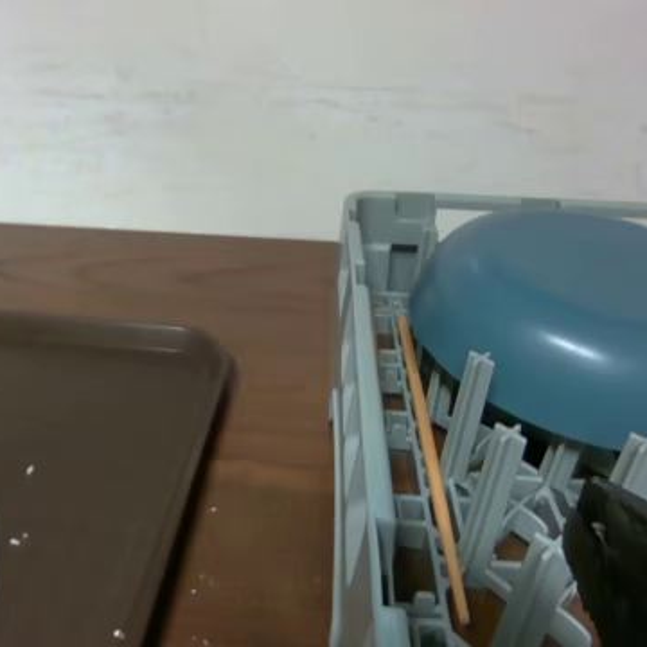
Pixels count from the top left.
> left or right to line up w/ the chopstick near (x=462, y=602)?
right
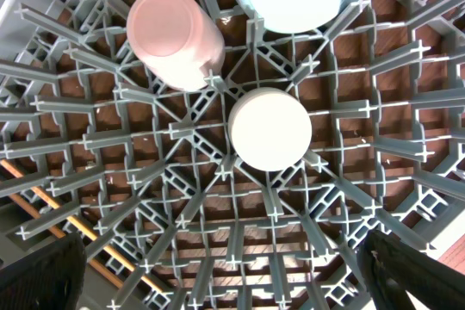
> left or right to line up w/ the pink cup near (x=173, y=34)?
left
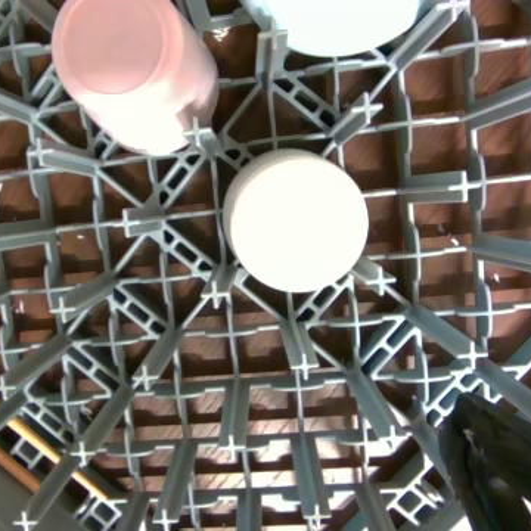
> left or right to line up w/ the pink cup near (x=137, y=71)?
left
